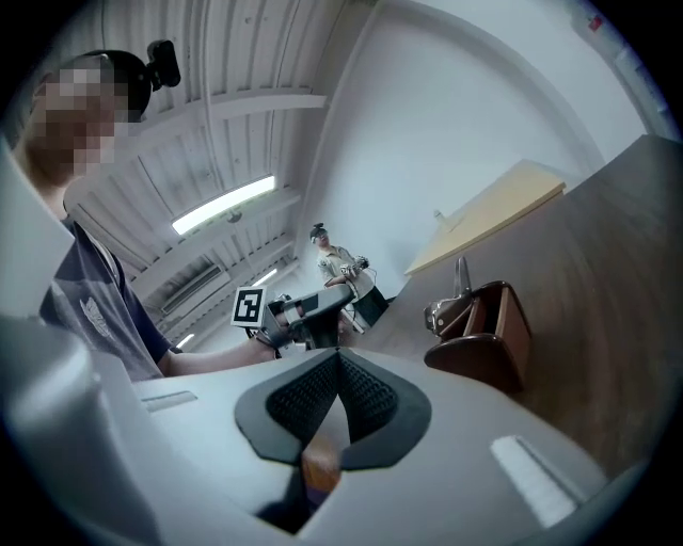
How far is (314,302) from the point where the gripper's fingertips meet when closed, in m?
0.13

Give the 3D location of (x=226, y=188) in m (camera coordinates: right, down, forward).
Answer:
(-1.547, -1.117, 1.808)

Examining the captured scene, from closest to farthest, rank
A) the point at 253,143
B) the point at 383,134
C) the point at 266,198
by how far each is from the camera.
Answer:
the point at 383,134 → the point at 253,143 → the point at 266,198

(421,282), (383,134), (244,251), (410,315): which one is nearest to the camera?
(410,315)

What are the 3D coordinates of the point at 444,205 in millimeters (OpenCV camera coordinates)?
(1072, -664, 1430)

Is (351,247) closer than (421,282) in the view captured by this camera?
No

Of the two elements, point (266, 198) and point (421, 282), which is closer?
point (421, 282)

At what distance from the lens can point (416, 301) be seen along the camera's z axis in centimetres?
61.3

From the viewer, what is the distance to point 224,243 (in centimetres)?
272.2

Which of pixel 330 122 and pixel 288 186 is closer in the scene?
pixel 330 122

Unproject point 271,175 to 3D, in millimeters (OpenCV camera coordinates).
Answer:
(-760, -1050, 1571)

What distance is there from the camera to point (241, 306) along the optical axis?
23.0 cm

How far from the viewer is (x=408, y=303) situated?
65.8 cm

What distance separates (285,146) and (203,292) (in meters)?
3.12

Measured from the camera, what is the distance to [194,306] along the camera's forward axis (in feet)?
9.33

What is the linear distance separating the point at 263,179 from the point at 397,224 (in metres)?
1.68

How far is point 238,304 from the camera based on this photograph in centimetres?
23.2

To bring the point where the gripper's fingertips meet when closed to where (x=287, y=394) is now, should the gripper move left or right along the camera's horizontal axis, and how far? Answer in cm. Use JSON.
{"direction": "left", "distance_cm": 1.8}

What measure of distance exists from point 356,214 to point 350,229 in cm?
34.3

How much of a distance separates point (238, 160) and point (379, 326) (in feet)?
7.76

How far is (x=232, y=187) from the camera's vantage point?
73.53 inches

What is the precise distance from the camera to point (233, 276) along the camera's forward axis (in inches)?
140.32

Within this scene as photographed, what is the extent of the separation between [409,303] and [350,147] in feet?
6.41

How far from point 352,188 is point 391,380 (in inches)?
92.61

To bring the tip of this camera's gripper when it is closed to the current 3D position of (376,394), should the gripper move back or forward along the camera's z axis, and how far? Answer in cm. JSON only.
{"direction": "back", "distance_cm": 3.6}

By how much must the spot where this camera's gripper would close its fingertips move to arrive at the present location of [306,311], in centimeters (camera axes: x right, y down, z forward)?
(-4.2, 0.9, 12.5)

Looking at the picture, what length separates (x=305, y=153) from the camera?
6.822 feet
